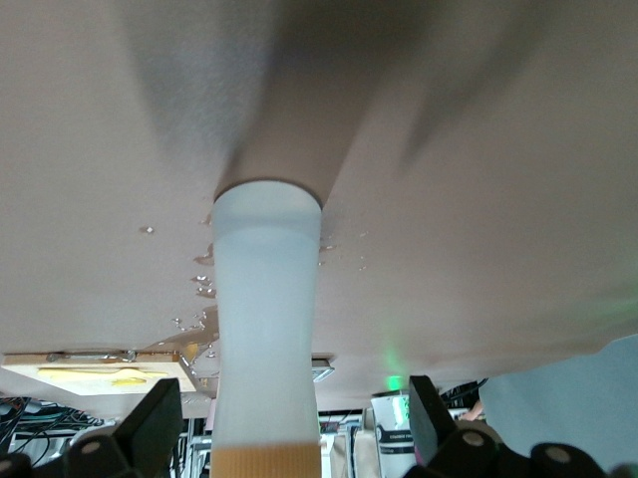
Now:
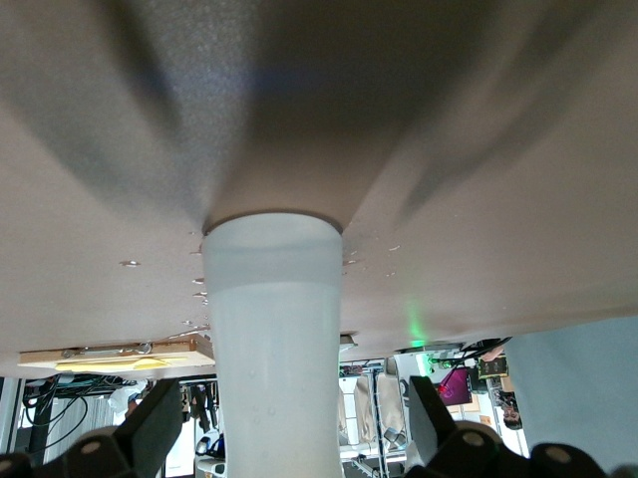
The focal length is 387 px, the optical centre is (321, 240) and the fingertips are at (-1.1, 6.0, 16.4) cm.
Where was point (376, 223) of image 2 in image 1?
[350, 200]
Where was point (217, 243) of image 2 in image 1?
[226, 204]
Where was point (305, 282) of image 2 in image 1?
[295, 233]
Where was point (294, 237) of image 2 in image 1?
[286, 207]
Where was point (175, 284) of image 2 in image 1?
[178, 263]
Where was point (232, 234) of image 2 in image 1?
[239, 199]
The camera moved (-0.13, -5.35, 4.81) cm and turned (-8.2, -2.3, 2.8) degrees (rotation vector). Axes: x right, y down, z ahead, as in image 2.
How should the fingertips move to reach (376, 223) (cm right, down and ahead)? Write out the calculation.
Match in image 1: (350, 200)
Lens distortion: small
Without the rotation = (350, 200) rotated by (8.2, 2.3, -2.8) degrees = (363, 141)
Disparity in y = 141 − 223 = -82 px
Pixels from centre = 141 − 240 = -99 px
Depth = (focal length × move down − pixels from centre × move ahead) ÷ disparity = (387 × (-5.35) − (-99) × 4.81) ÷ (-82) = (-2070.45 − (-476.19)) ÷ (-82) = -1594.26 ÷ (-82) = 19.4 cm
Right of the camera = (x − centre x) × depth ÷ focal length = (376 − 321) × 19.4 ÷ 387 = 2.8 cm
Down from the camera = (y − centre y) × depth ÷ focal length = (223 − 240) × 19.4 ÷ 387 = -0.9 cm
Offset = (right, down, depth) − fingertips = (2.8, -0.9, 19.4) − (-1.1, 6.0, 16.4) = (3.9, -6.9, 3.0) cm
Is that point where the fingertips would close? no
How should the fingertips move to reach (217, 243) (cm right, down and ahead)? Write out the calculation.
Match in image 1: (226, 204)
Lens distortion: small
Without the rotation = (226, 204) rotated by (8.2, 2.3, -2.8) degrees = (237, 152)
Disparity in y = 152 − 243 = -91 px
Pixels from centre = 152 − 240 = -88 px
Depth = (focal length × move down − pixels from centre × move ahead) ÷ disparity = (387 × (-5.35) − (-88) × 4.81) ÷ (-91) = (-2070.45 − (-423.28)) ÷ (-91) = -1647.17 ÷ (-91) = 18.1 cm
Right of the camera = (x − centre x) × depth ÷ focal length = (217 − 321) × 18.1 ÷ 387 = -4.9 cm
Down from the camera = (y − centre y) × depth ÷ focal length = (243 − 240) × 18.1 ÷ 387 = 0.1 cm
Offset = (right, down, depth) − fingertips = (-4.9, 0.1, 18.1) − (-1.1, 6.0, 16.4) = (-3.8, -5.9, 1.7) cm
Is that point where the fingertips would close? no
